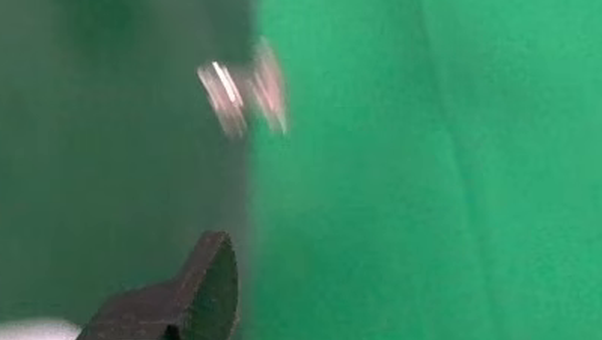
**From this vantage point, how far off is point column 125, row 128?**
About 60.4 centimetres

**Between point column 253, row 158 and point column 574, row 24, how far is it?**
About 30.8 centimetres

**Give me the direct distance from point column 398, row 85 to point column 380, row 199.**
About 11.5 centimetres

